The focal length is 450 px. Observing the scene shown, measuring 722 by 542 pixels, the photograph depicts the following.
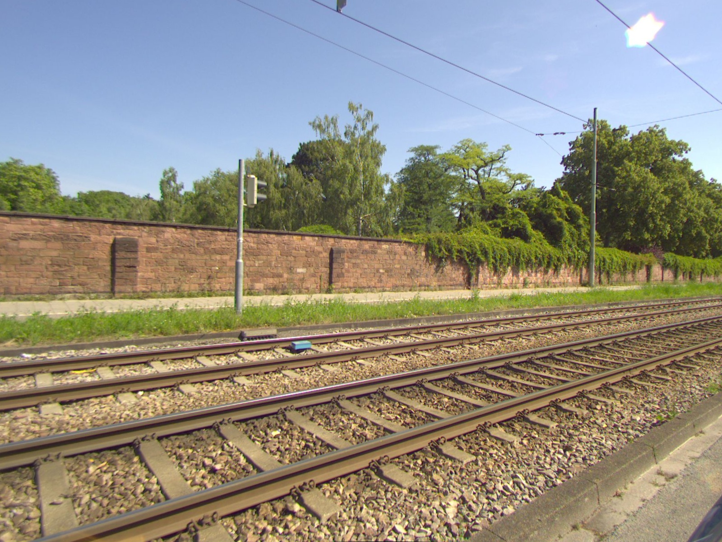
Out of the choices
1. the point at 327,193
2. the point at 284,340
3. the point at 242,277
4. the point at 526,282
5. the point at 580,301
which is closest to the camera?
the point at 284,340

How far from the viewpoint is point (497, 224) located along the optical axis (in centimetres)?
2529

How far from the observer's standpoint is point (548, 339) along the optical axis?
930 cm

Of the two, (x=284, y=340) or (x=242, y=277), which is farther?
(x=242, y=277)

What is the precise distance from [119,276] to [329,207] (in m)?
24.3

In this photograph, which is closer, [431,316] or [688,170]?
[431,316]

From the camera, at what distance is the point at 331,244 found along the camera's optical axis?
16514mm

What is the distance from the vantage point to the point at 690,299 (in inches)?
889

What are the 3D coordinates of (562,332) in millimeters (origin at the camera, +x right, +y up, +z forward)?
(4784, -1406, 10415)

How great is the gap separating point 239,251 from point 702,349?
1229 centimetres

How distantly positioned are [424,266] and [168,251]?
10.4 meters

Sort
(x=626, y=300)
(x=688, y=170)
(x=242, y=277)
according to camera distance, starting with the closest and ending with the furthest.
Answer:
1. (x=242, y=277)
2. (x=626, y=300)
3. (x=688, y=170)

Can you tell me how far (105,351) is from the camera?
22.8 feet

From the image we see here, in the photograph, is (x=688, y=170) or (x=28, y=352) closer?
(x=28, y=352)

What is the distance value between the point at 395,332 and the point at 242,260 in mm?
6916

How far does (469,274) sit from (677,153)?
44.1 m

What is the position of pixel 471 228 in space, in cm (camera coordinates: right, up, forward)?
(574, 209, 2293)

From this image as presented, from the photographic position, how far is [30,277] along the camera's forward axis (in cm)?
1140

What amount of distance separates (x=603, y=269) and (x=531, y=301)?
19928 mm

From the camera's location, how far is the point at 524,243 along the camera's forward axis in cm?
2405

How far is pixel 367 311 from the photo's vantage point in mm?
10724

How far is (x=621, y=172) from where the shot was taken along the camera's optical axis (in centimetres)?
4182

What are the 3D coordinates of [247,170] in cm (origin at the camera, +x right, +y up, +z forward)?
(-1117, 956, 4486)
